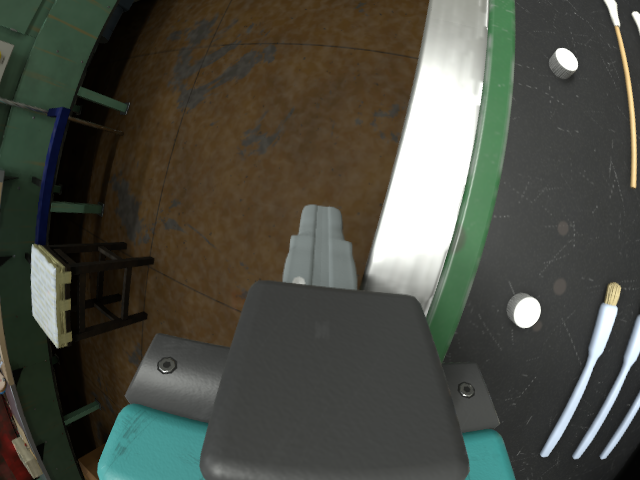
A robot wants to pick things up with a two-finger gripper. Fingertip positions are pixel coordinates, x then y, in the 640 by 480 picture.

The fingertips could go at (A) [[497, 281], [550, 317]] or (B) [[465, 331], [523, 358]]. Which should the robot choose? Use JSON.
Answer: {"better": "A", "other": "misses"}

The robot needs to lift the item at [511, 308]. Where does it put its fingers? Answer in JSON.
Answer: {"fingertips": [[504, 333], [536, 281]]}

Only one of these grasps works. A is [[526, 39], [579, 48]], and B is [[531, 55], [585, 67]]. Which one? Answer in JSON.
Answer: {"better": "B", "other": "misses"}

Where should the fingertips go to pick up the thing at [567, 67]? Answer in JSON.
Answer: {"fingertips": [[541, 48], [579, 85]]}

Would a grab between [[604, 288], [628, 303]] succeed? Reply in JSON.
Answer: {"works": false, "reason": "off_balance"}

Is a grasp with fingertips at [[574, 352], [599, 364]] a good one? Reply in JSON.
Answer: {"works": true}

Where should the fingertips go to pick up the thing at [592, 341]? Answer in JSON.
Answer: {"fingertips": [[568, 376], [593, 378]]}

